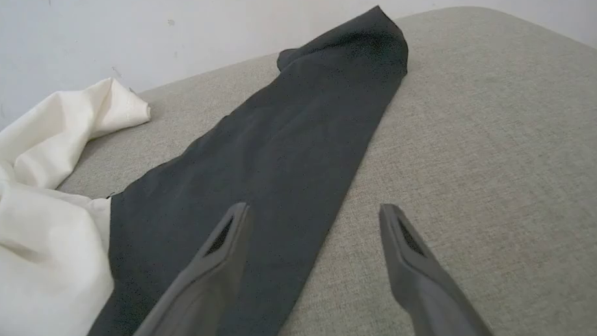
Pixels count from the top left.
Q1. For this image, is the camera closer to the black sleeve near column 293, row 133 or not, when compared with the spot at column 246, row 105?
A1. yep

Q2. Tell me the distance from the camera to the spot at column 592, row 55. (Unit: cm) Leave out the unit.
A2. 25.4

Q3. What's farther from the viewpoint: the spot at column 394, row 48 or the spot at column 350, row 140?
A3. spot at column 394, row 48

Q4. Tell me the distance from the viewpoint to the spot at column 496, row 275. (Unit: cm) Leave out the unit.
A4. 13.8

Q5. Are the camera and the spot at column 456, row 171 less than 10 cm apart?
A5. nope

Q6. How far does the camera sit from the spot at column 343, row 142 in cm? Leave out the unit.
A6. 21.5

